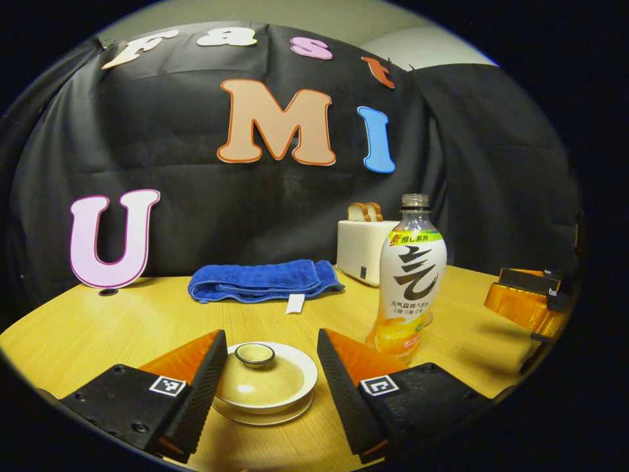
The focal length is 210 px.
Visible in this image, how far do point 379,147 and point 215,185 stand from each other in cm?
52.8

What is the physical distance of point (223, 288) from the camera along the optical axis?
366mm

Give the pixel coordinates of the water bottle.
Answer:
[411, 282]

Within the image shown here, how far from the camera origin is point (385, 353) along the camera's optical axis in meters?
0.16

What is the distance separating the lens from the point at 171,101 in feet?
1.16

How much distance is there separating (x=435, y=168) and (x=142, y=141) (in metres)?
0.95

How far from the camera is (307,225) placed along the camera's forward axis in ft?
1.91

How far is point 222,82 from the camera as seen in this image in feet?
1.28

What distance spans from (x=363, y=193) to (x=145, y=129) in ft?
2.19

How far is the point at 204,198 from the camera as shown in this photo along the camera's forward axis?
46.5 cm

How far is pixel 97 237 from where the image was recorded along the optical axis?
31.2 cm

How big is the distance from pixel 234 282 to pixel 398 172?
643 mm

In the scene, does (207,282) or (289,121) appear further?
(289,121)

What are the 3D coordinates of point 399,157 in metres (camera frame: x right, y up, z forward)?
(0.314, 0.311, 0.658)

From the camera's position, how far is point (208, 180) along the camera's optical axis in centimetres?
45.7

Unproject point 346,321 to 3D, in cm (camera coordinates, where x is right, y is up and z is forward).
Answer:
(5.4, -14.8, 29.9)

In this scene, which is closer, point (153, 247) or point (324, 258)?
point (153, 247)

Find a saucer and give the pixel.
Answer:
(263, 408)

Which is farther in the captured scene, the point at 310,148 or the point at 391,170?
the point at 391,170
